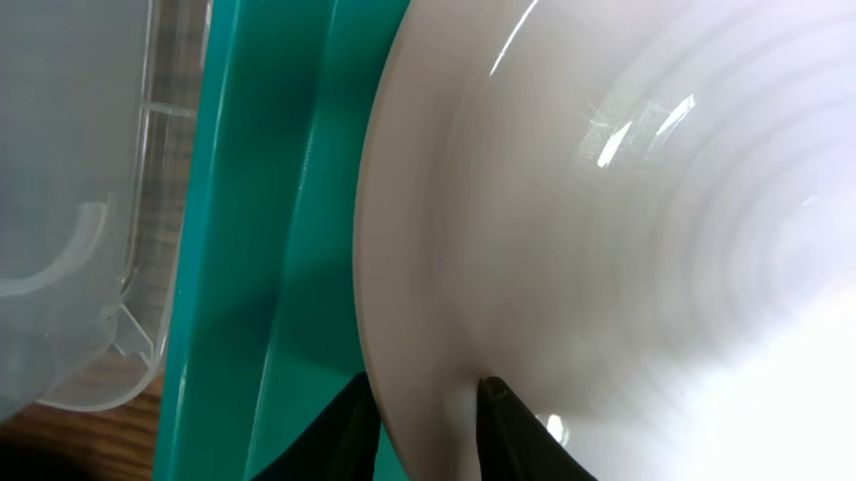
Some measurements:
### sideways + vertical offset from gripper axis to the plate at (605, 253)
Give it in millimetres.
Right: 36 millimetres / up: 32 millimetres

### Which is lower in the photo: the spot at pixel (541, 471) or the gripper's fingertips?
The spot at pixel (541, 471)

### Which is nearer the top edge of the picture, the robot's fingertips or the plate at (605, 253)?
The plate at (605, 253)

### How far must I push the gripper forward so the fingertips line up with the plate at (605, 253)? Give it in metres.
Approximately 0.007 metres

